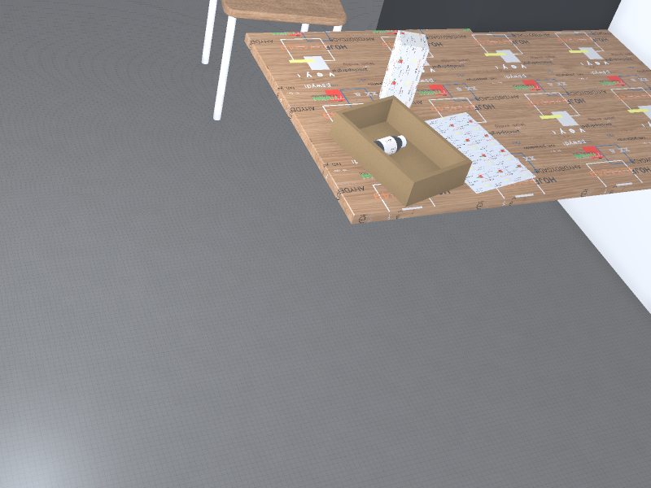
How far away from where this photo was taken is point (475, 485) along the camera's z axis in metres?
2.405

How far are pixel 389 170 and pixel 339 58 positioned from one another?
574 mm

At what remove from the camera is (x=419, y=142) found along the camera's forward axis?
232.0 centimetres

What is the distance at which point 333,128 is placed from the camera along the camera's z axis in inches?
89.48

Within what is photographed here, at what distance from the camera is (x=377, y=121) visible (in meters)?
2.368

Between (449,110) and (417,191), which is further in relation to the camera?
(449,110)

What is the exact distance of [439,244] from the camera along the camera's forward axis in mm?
3108

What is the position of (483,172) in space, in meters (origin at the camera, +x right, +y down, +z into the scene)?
(0.405, -0.182, 2.318)

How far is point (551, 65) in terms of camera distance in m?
2.825

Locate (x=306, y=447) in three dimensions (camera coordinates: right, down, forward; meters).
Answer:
(-0.050, 0.537, 2.382)

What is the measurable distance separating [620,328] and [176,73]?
74.88 inches

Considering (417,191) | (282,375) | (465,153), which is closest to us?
(417,191)

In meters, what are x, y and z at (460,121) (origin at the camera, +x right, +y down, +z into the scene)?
(0.368, -0.335, 2.474)

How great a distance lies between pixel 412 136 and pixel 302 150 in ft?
3.471

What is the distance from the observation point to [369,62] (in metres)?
2.606

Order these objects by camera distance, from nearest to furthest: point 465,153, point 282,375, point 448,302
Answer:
1. point 465,153
2. point 282,375
3. point 448,302

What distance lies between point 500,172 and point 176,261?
41.06 inches

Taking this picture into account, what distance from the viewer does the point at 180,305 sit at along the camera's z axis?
8.713 ft

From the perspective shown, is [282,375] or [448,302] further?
[448,302]

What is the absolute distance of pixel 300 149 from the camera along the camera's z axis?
334.5 cm

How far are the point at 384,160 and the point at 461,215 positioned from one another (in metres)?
1.155

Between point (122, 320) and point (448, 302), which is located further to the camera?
point (448, 302)

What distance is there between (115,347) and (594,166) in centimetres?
139.9
